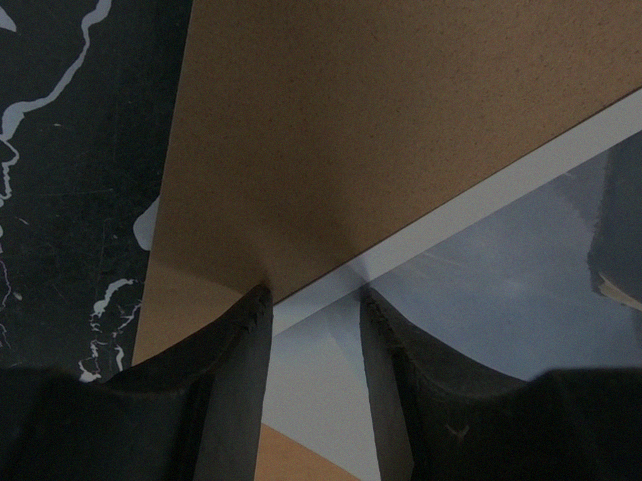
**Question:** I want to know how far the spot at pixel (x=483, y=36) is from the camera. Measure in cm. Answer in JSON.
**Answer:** {"value_cm": 9.8}

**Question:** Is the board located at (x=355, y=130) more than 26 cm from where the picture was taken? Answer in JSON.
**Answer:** {"value": false}

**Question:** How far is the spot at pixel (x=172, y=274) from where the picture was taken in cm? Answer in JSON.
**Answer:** {"value_cm": 14.2}

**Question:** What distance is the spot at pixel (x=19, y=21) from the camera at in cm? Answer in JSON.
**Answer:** {"value_cm": 9.7}

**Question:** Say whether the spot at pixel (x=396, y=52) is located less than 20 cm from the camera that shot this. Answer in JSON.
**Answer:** {"value": true}

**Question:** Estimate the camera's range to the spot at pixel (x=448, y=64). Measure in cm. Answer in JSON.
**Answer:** {"value_cm": 10.2}

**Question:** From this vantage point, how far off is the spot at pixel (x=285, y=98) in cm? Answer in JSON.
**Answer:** {"value_cm": 10.6}

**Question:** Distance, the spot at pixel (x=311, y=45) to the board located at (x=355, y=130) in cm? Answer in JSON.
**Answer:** {"value_cm": 2.4}

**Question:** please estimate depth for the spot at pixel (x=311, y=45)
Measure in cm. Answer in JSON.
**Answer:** {"value_cm": 9.9}

